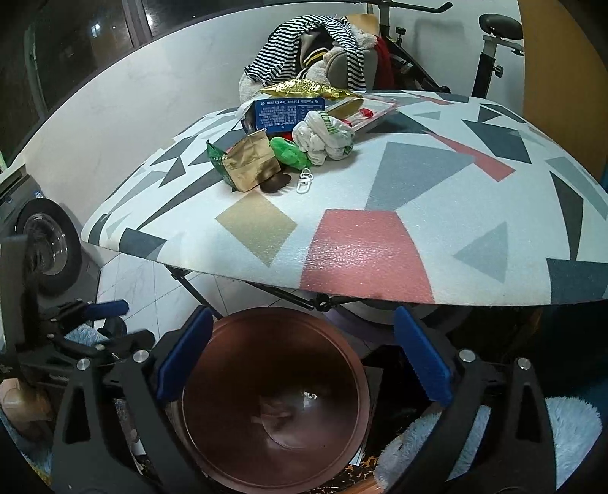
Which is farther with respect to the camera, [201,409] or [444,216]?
[201,409]

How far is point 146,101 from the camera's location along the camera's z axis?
0.80 meters

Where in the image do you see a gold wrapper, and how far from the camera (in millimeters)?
[304,89], 272 millimeters

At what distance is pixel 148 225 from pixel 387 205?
270 millimetres

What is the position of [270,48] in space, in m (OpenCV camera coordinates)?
(-0.151, -0.871, 0.768)

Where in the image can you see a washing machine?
[41, 243]

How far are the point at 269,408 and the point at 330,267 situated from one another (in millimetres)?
430

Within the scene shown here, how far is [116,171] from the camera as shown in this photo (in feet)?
2.98

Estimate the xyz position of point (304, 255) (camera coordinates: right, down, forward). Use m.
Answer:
(0.000, 0.008, 0.161)

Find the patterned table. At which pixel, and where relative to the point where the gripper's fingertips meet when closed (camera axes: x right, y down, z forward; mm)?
(361,243), offset (37, -37, 26)

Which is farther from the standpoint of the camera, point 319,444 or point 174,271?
point 174,271

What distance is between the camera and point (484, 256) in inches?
4.78

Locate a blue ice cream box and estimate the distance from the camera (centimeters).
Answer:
(288,112), 23.1 centimeters

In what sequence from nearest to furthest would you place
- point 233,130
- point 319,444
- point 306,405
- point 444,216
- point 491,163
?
point 444,216 → point 491,163 → point 319,444 → point 306,405 → point 233,130

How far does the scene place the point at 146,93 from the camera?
0.78 m

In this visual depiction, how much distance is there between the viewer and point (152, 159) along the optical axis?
1.594 feet

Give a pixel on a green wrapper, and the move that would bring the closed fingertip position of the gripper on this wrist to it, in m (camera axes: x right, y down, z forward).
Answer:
[217,158], offset (-0.090, -0.123, 0.087)

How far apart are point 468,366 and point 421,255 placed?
89 mm

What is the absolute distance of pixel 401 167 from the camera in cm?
20.8

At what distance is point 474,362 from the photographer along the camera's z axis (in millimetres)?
57

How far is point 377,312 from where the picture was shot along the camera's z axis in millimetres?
404

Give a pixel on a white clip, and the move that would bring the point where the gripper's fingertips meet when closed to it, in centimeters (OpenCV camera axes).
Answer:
[304, 184], offset (-0.1, -9.2, 8.9)

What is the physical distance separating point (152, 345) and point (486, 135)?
458 mm
